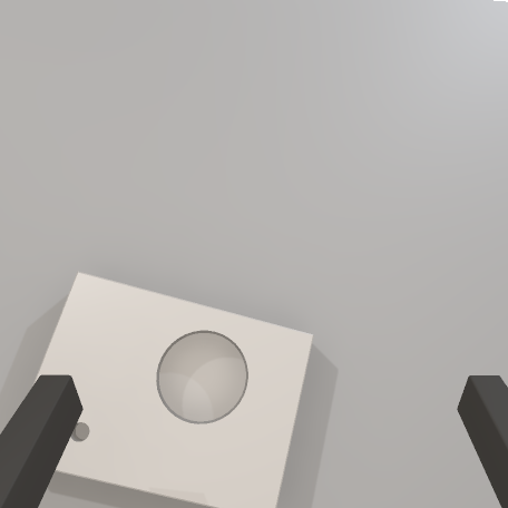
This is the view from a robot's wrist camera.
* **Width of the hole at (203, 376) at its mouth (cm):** 3.0
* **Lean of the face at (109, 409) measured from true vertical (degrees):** 90
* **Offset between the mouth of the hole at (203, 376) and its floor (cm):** 0.8
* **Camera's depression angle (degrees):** 73
